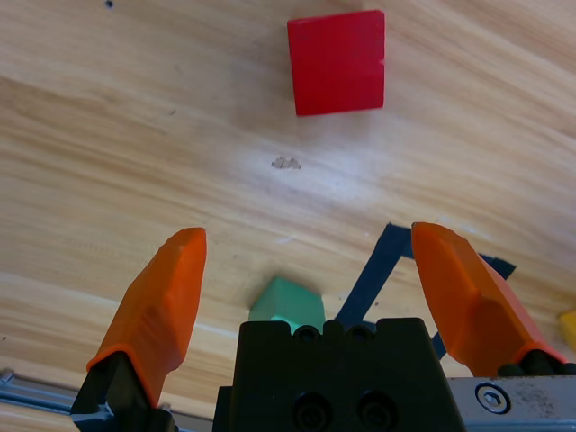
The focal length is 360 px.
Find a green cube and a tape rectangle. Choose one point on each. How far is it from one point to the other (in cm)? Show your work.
Green cube: pixel (288, 304), depth ≈ 23.3 cm
Tape rectangle: pixel (378, 270), depth ≈ 25.1 cm
Offset across the image ≈ 6.7 cm
Depth offset = 25.1 - 23.3 = 1.8 cm
Total distance = √(offset across the image² + depth offset²) = √(6.7² + 1.8²) = 6.9 cm
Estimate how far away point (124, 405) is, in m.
0.075
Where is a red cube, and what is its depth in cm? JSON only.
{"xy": [337, 61], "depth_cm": 15.1}
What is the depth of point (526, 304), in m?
0.266
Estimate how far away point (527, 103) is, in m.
0.197
